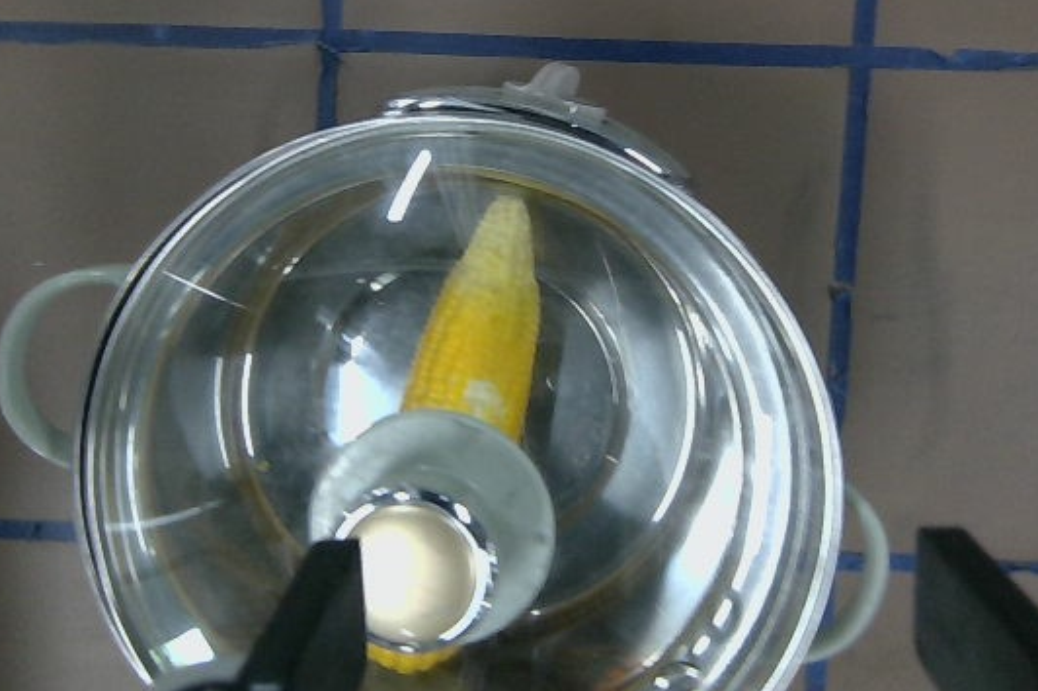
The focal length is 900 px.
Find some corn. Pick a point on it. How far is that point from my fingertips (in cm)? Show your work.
Where the fingertips would meet: at (634, 557), depth ≈ 16.0 cm
Corn: at (477, 350), depth ≈ 33.3 cm
Ahead = object depth - fingertip depth = 33.3 - 16.0 = 17.3 cm
Right of the fingertips ≈ -4.7 cm
Down from the fingertips ≈ -1.1 cm
Distance = sqrt(ahead^2 + right^2 + down^2) = sqrt(17.3^2 + (-4.7)^2 + (-1.1)^2) = 18.0 cm
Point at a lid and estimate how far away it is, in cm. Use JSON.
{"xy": [480, 272], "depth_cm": 34.0}
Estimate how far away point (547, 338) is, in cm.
38.9
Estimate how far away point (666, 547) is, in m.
0.359
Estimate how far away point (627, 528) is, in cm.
37.7
